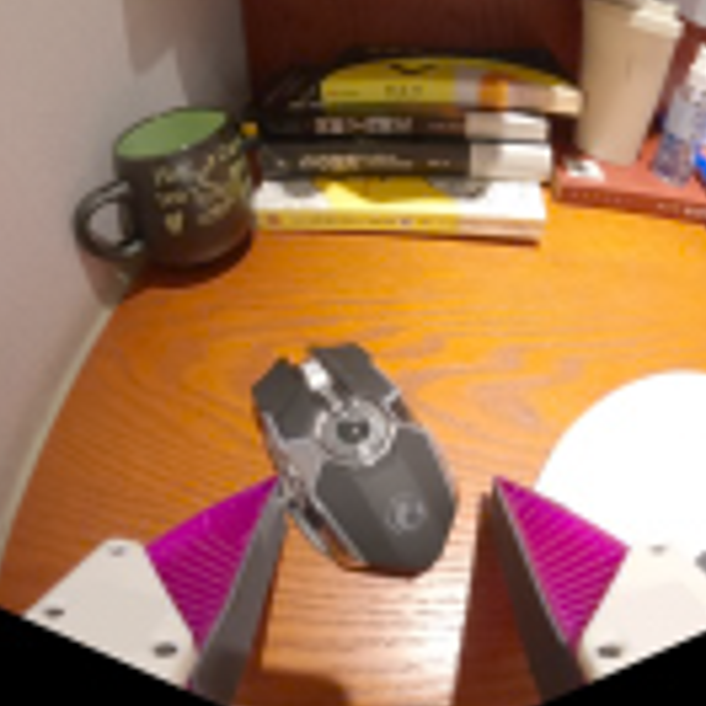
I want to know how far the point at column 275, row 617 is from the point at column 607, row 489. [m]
0.163m
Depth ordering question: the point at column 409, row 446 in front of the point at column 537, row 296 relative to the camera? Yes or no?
yes
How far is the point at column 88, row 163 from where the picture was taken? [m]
0.249m
